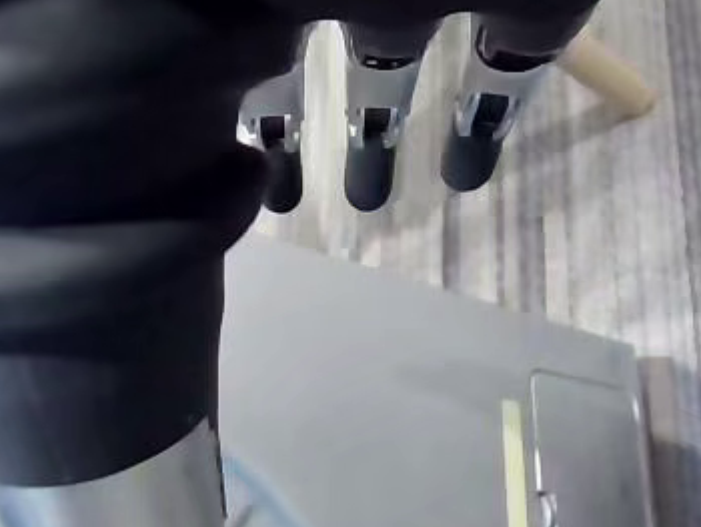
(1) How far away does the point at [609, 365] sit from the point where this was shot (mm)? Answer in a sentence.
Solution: The distance from the camera to the point at [609, 365] is 377 millimetres.
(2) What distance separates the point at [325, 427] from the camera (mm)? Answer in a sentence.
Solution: In this image, the depth of the point at [325, 427] is roughly 243 millimetres.
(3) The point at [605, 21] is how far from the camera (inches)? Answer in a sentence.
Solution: The z-distance from the camera to the point at [605, 21] is 18.4 inches.
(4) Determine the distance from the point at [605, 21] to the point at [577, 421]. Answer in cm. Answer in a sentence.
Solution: The distance from the point at [605, 21] to the point at [577, 421] is 29.1 centimetres.
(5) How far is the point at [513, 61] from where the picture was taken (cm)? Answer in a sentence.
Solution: The estimated depth of the point at [513, 61] from the camera is 13.0 centimetres.
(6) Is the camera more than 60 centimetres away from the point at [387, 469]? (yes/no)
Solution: No.
